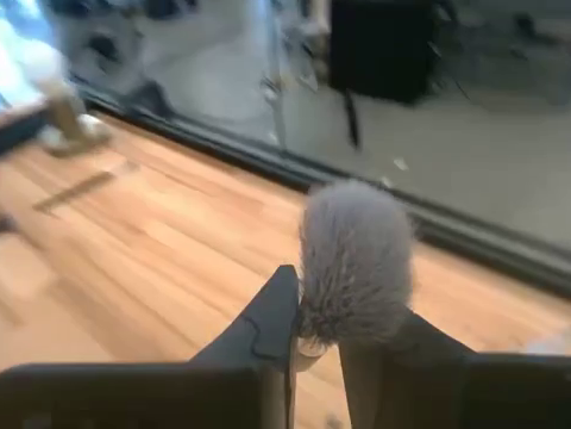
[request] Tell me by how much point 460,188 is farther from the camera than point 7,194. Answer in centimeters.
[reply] 122.9
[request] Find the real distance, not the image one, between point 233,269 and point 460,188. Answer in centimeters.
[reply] 159.6
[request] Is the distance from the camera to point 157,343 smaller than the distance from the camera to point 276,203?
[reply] Yes.
